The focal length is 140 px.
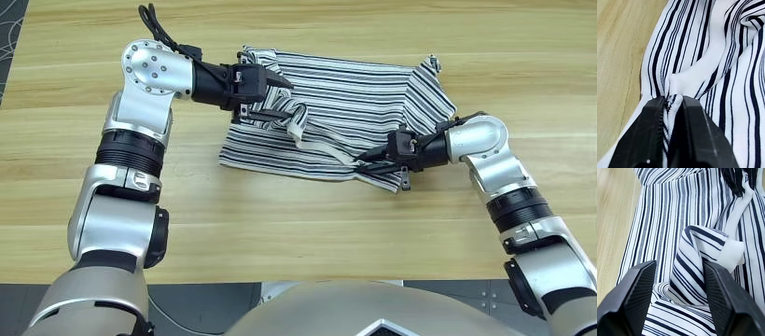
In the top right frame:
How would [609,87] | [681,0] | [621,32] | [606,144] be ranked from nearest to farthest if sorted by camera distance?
1. [606,144]
2. [609,87]
3. [621,32]
4. [681,0]

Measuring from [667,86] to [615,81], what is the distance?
0.041 meters

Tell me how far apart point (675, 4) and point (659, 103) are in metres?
0.148

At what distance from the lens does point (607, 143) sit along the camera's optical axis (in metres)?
0.082

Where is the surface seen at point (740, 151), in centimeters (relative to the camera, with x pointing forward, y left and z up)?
(8.4, -3.6, -4.1)

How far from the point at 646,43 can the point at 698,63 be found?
54mm

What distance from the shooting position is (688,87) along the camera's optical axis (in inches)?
4.34

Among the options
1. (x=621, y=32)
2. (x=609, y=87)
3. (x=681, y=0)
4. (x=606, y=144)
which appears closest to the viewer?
(x=606, y=144)

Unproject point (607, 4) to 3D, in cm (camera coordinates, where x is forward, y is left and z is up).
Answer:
(16.8, 8.7, 9.5)

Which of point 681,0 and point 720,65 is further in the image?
point 681,0

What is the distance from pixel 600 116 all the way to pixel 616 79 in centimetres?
3.1

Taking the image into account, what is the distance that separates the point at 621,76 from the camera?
111 mm

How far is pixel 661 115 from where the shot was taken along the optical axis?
7.3 centimetres

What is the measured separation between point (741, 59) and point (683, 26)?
73 millimetres

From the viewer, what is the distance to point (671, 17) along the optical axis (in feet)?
0.540

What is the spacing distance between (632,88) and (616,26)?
0.267 feet

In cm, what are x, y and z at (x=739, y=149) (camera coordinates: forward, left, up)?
(8.5, -3.6, -4.0)

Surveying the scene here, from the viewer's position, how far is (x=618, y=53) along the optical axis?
0.125 m

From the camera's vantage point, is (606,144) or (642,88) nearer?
(606,144)

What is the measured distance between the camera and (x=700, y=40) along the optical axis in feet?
0.482

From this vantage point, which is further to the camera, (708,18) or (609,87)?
(708,18)

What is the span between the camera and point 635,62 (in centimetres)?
12.1

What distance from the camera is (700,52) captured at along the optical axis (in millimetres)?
136
